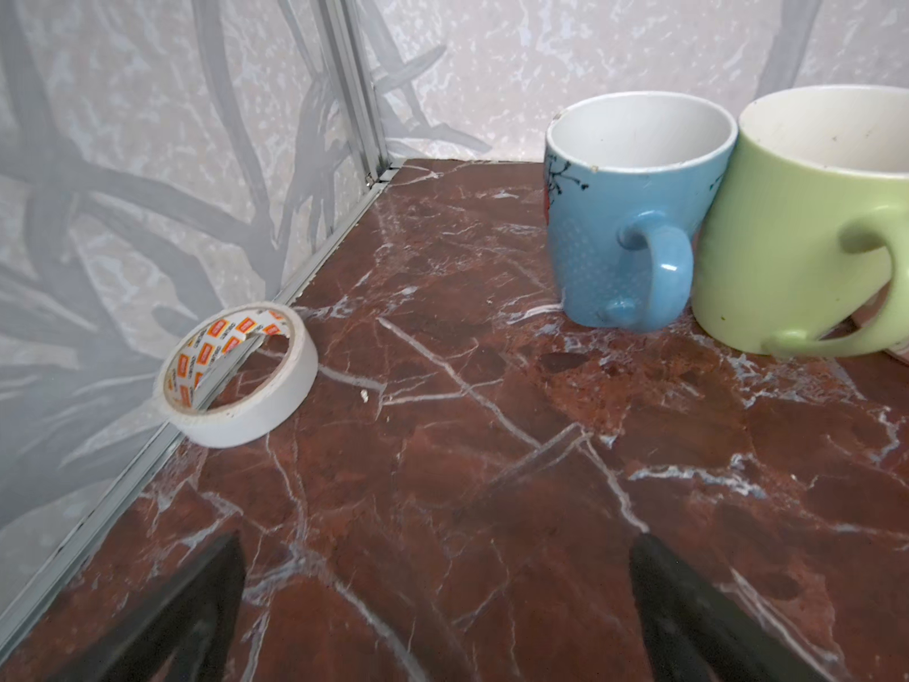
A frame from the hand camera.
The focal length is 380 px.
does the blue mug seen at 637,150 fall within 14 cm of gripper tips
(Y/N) N
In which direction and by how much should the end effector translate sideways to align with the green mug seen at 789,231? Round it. Right 15 cm
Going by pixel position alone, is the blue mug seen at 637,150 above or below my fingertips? Above
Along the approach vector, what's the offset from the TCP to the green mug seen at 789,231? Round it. 10 cm
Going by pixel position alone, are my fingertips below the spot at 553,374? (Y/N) Y
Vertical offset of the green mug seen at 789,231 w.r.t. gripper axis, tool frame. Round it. Up 5 cm
